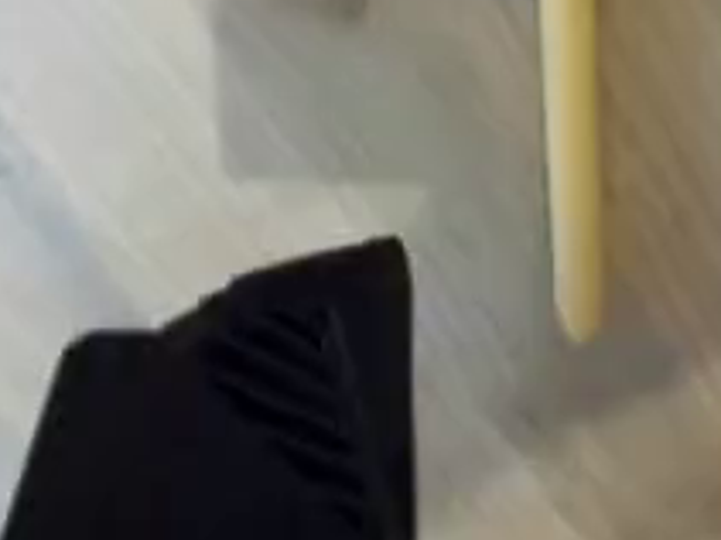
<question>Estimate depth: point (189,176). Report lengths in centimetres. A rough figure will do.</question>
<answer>approx. 26 cm</answer>
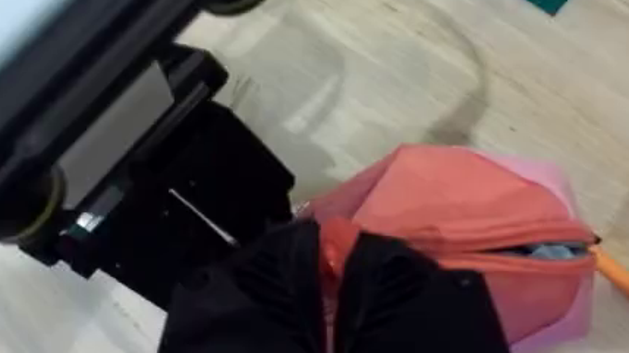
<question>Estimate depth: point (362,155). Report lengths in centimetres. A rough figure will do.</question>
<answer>approx. 36 cm</answer>
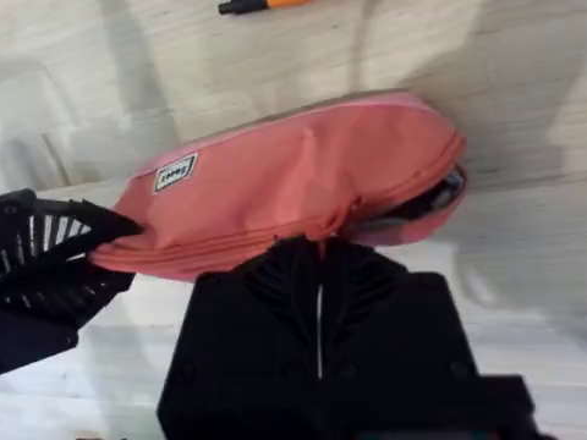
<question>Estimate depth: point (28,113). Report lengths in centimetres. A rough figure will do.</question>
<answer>approx. 37 cm</answer>
